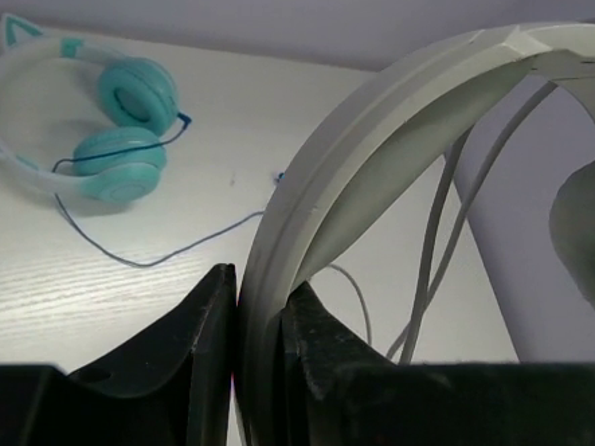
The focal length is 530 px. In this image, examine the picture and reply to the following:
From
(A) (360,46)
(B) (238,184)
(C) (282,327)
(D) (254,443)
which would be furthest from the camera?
(A) (360,46)

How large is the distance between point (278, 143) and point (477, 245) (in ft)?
1.375

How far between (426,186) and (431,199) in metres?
0.024

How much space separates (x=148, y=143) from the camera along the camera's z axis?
1.631ft

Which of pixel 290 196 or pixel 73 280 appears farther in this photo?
pixel 73 280

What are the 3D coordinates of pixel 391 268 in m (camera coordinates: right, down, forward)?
(0.133, 0.064, 0.756)

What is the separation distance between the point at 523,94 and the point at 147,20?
1.902 ft

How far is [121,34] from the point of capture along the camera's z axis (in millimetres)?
615

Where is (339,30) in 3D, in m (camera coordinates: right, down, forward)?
(0.059, -0.277, 0.753)

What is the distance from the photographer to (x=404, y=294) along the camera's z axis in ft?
2.474

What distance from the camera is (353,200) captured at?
0.409 ft

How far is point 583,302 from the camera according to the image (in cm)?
79.4

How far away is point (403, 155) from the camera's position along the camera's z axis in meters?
0.127

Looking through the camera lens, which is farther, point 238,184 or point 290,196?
point 238,184

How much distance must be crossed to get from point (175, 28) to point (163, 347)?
62.4cm

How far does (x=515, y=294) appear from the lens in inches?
34.45

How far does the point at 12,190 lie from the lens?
0.480 meters

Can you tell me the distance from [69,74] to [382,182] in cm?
52.3

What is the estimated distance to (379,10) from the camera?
2.412 feet

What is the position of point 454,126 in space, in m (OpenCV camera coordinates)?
(0.039, -0.024, 0.131)

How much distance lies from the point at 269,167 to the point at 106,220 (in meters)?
0.232

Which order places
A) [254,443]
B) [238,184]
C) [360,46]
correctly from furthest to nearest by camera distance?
1. [360,46]
2. [238,184]
3. [254,443]

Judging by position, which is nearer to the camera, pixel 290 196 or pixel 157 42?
pixel 290 196
